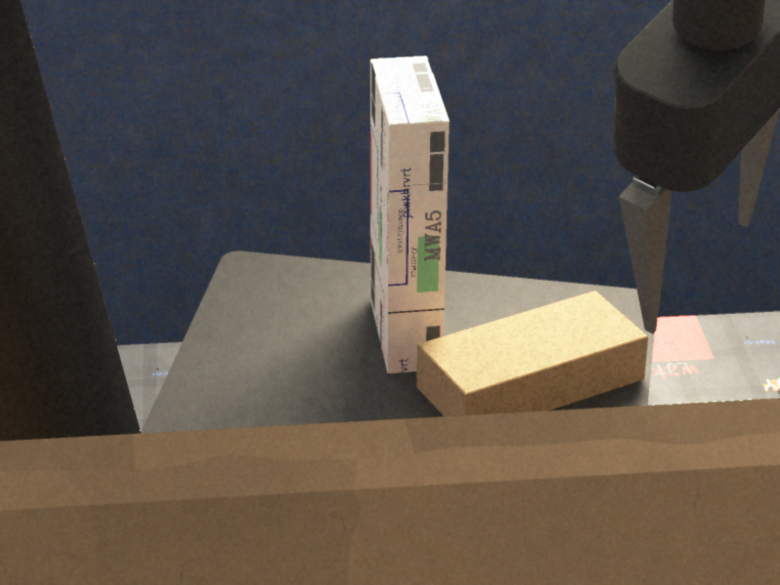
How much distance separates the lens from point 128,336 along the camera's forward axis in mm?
1658

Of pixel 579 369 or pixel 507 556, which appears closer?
pixel 507 556

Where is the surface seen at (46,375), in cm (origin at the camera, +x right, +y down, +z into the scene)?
(-7.8, 1.9, 43.8)

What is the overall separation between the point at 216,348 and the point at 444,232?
0.178 meters

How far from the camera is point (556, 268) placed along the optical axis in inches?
65.54

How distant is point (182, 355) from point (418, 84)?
0.235 m

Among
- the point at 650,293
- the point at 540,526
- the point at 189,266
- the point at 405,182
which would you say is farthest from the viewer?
the point at 189,266

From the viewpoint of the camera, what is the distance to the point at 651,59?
0.903m

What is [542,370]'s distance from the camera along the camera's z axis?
116.9 centimetres

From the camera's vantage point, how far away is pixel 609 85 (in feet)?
5.160

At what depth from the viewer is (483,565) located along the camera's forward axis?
354 mm

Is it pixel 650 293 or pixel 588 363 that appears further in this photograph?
pixel 588 363

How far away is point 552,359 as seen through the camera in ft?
3.863

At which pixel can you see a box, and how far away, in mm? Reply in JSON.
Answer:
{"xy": [408, 208], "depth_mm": 1157}

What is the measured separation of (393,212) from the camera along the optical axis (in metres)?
1.157

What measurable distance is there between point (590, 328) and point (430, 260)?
0.112 m

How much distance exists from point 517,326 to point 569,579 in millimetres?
852

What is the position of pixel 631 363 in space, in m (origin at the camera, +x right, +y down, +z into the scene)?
(0.151, 0.044, 1.204)
